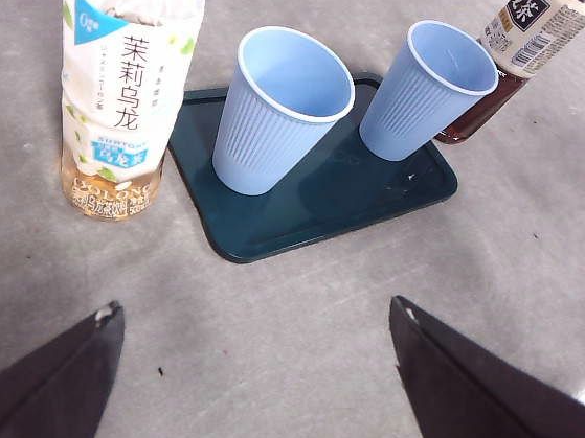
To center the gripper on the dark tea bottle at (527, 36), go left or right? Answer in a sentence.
To grasp the dark tea bottle at (527, 36), the jaws have to slide right.
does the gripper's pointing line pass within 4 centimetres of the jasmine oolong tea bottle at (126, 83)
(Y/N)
N
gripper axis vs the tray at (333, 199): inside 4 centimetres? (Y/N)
N
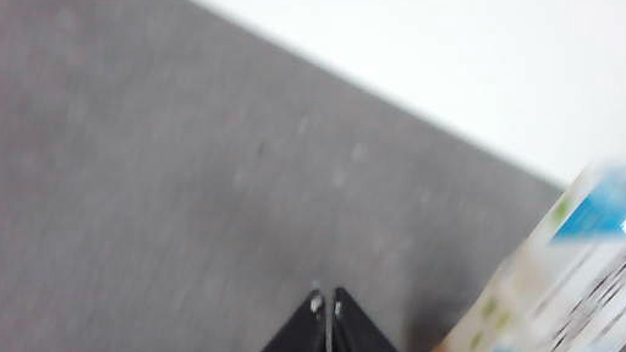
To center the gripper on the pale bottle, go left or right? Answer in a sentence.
To grasp the pale bottle, the jaws have to slide right.
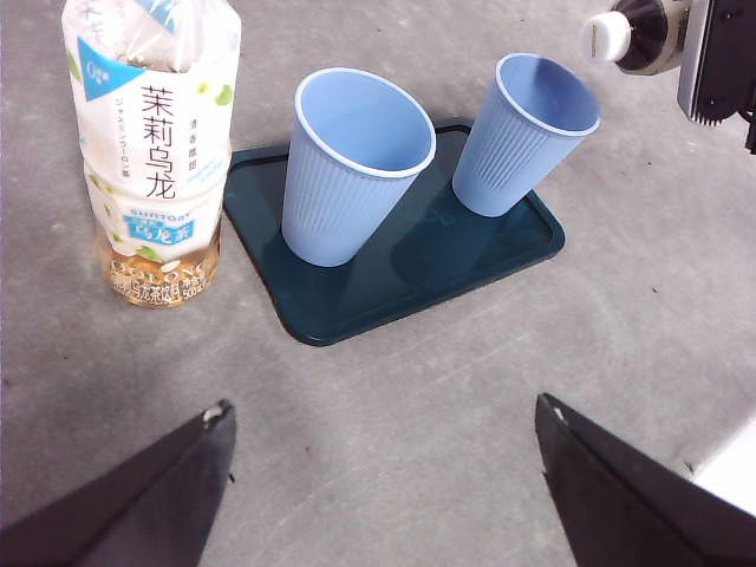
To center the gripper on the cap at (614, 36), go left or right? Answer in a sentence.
To grasp the cap at (614, 36), the jaws have to slide right.
